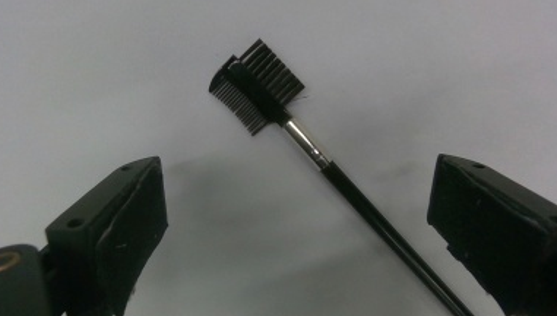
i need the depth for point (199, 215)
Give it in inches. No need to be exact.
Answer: The depth of point (199, 215) is 5 in.
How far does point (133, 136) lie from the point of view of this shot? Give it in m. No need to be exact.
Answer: The distance from the camera to point (133, 136) is 0.12 m.
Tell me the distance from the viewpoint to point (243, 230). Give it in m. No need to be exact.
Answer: The range from the camera to point (243, 230) is 0.12 m.
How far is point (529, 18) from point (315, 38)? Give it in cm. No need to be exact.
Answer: Point (315, 38) lies at a distance from point (529, 18) of about 8 cm.
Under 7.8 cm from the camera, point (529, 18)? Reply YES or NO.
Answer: NO
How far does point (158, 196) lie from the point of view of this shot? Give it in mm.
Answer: The distance between the lens and point (158, 196) is 89 mm.
